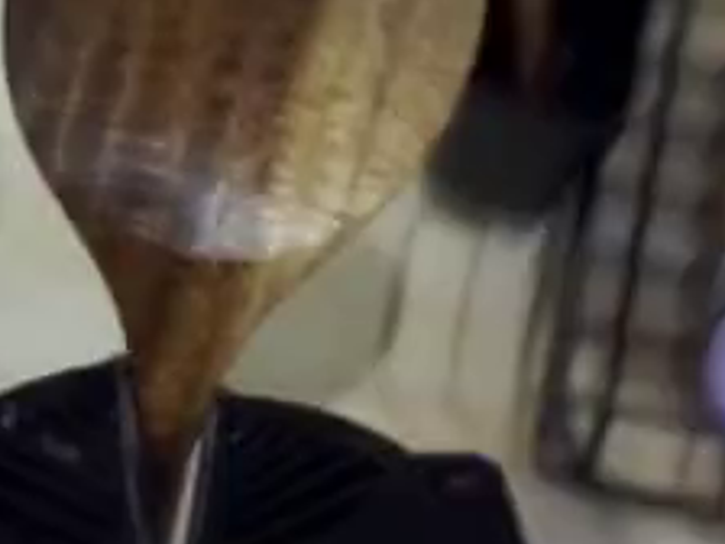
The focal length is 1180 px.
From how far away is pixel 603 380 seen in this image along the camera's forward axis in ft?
1.527

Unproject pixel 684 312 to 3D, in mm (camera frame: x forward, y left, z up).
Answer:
(479, -120, -16)

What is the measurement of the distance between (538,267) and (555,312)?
1.9 cm

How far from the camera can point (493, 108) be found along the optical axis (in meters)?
0.352

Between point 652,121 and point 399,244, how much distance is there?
11.2cm

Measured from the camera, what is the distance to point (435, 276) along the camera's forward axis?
0.467 metres

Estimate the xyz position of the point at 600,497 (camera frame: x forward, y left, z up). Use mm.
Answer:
(455, -85, -83)

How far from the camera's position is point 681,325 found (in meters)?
0.477

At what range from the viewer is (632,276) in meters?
0.476

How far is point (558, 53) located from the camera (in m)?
0.394

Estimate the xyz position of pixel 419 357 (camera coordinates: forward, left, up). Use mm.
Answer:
(458, -20, -33)

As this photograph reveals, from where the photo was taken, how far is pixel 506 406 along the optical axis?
458mm

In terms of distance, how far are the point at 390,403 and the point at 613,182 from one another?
4.93 inches

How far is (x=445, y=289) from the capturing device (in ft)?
1.531

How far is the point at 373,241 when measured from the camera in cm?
46.7
